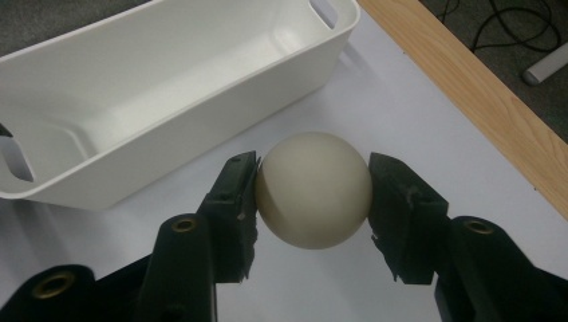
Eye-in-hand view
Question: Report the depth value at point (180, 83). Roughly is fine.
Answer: Roughly 30 cm

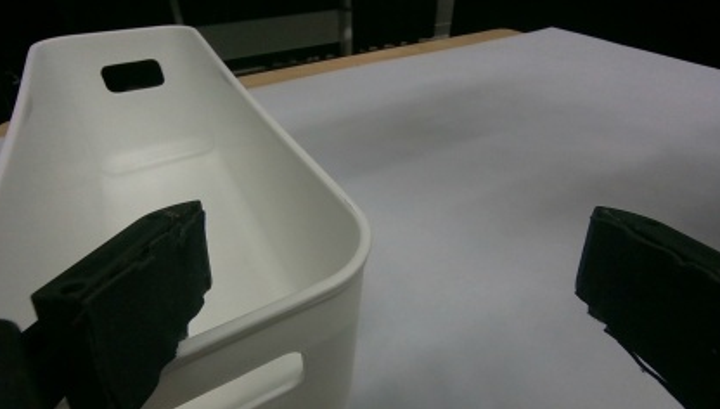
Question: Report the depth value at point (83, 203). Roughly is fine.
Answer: Roughly 21 cm

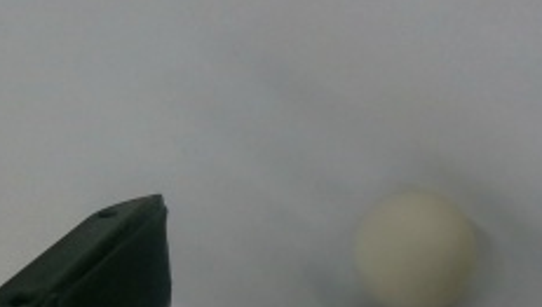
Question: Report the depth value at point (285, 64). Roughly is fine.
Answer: Roughly 23 cm

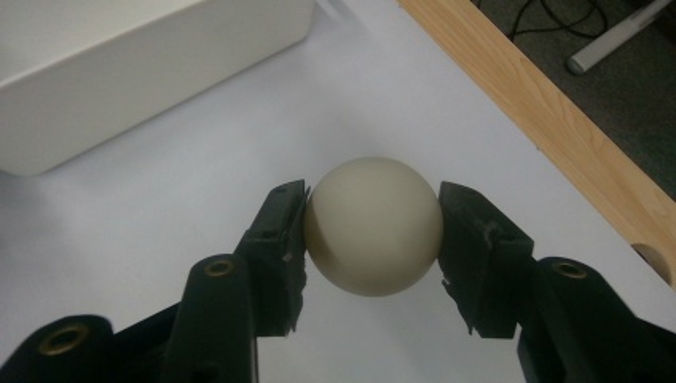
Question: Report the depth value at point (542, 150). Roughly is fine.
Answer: Roughly 35 cm

